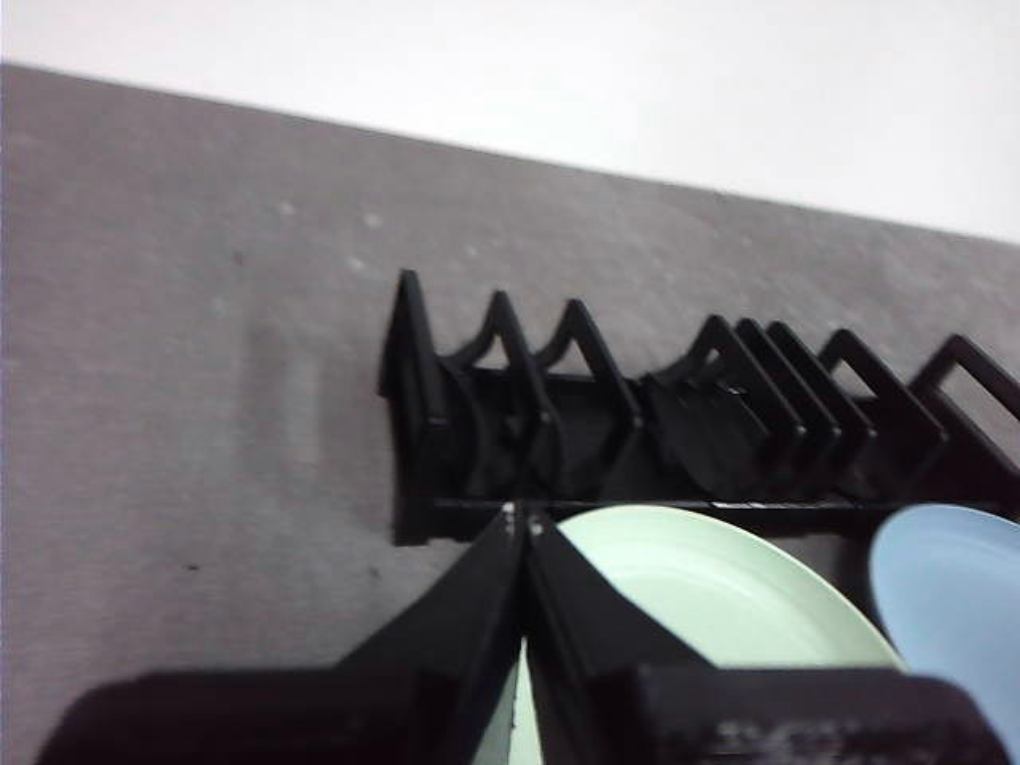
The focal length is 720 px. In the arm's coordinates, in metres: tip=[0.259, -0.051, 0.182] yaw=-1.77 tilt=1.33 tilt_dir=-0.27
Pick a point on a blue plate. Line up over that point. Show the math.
Blue plate: pixel (944, 558)
Spot straight below the gripper: below the picture
Error right in the picture ≈ 0.301 m
Error up in the picture ≈ 0.211 m
Picture right, in the arm's axes = (cos(yaw), sin(yaw)) = (cos(-1.77), sin(-1.77)) = (-0.198, -0.980)
Picture up, in the arm's axes = (-sin(yaw), cos(yaw)) = (0.980, -0.198)
Move = error right × picture right + error up × picture up = 0.301 × (-0.198, -0.980) + 0.211 × (0.980, -0.198) = (0.147, -0.337) m
Target = tip + move = (0.259, -0.051) + (0.147, -0.337) = (0.406, -0.388) m
Distance to move = √(0.147² + (-0.337)²) = 0.368 m
Already lined up (within 0.02 m)? 0.368 ≥ 0.02, so no
